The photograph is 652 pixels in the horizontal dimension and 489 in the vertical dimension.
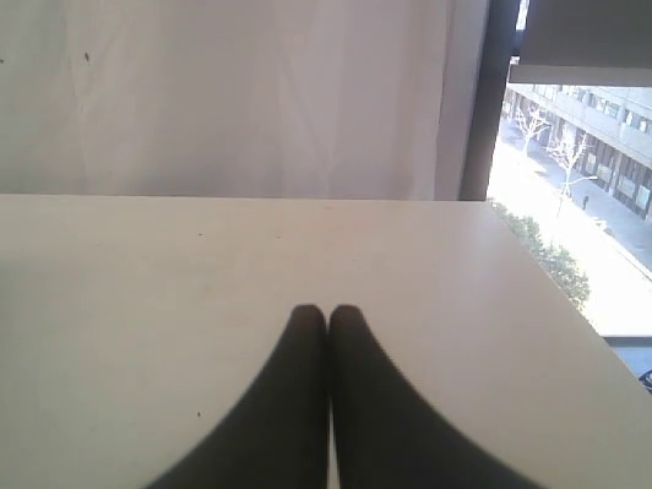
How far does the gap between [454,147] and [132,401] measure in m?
0.53

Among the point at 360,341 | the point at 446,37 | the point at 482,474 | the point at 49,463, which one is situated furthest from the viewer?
the point at 446,37

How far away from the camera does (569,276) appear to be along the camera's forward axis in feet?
4.50

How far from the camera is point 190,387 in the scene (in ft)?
1.44

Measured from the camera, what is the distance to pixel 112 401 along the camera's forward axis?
0.42m

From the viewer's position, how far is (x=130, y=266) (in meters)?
0.59

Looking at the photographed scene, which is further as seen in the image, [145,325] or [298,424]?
[145,325]

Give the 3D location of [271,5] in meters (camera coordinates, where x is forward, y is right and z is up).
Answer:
(0.668, -0.062, 0.270)

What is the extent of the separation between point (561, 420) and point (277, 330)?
0.728ft

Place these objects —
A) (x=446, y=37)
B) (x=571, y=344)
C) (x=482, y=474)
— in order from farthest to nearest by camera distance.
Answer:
(x=446, y=37) > (x=571, y=344) > (x=482, y=474)

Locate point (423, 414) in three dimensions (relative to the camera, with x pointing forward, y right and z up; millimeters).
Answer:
(81, 13, -22)

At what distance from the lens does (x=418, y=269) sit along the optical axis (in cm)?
61.8

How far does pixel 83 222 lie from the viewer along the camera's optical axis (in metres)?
0.67

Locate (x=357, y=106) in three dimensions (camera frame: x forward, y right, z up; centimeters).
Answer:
(73.8, 3.9, 17.1)

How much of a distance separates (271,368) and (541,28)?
0.89 metres

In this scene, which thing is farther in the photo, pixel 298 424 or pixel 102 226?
pixel 102 226

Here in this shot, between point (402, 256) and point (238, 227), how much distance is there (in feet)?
0.62

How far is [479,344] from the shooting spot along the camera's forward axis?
1.655ft

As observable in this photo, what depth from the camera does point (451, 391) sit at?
0.45 meters

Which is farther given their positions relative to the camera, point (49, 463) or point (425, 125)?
point (425, 125)

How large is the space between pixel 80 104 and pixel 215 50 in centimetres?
17.5

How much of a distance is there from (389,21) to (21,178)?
491 millimetres

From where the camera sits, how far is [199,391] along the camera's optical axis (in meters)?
0.44
